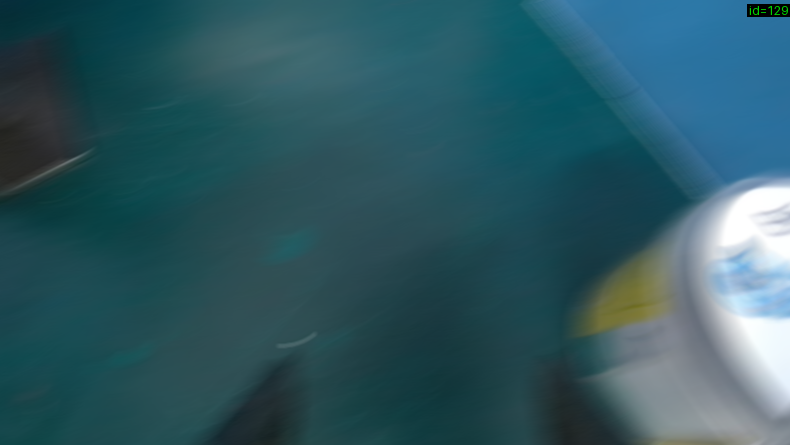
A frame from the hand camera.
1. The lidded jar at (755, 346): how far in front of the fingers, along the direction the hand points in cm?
0.6
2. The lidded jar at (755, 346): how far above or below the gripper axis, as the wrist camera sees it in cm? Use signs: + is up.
0.9
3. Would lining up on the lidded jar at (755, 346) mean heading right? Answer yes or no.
Yes.
